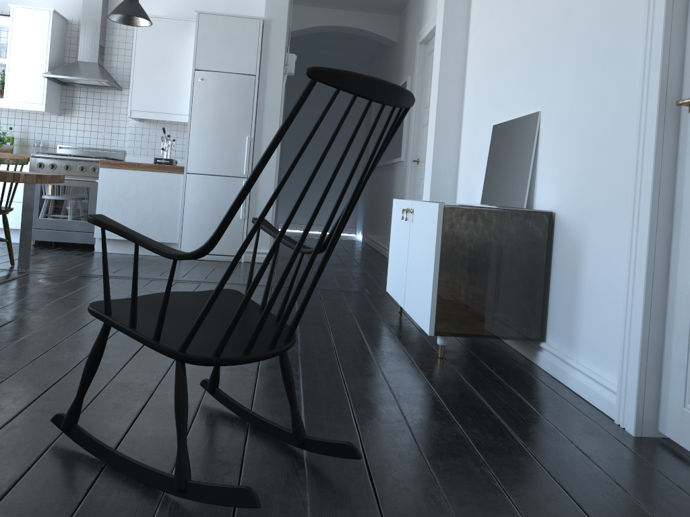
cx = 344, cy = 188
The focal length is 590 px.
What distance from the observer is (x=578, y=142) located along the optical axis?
2.61 metres

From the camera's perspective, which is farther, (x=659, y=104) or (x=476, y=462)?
(x=659, y=104)

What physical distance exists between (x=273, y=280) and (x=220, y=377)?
2558 millimetres

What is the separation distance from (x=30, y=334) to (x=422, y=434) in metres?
1.84

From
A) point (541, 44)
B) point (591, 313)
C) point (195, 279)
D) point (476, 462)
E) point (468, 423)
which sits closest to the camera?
point (476, 462)

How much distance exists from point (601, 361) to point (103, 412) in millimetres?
1802

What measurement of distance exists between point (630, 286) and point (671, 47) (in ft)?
2.74

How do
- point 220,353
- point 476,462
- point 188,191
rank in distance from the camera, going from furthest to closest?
1. point 188,191
2. point 476,462
3. point 220,353

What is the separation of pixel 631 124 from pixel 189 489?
1.90 metres

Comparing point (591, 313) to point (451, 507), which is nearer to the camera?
point (451, 507)

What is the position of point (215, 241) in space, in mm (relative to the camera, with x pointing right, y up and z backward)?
(-294, -122, -1347)

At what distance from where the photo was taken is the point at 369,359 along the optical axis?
2.68 meters

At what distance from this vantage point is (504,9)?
3.71m

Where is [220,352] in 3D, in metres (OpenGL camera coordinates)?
(-0.30, -0.40, -1.44)

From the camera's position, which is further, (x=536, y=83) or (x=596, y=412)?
(x=536, y=83)

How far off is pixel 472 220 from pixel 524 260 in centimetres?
128

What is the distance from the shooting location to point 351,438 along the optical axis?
5.94ft

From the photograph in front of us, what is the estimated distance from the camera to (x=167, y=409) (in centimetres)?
193

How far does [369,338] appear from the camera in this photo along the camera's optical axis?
307 cm

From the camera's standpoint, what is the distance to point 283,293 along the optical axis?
4192 millimetres

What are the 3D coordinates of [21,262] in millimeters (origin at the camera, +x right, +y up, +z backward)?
(-2278, -525, -4184)

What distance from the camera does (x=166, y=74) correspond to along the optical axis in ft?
19.5

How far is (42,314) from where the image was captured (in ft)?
10.0
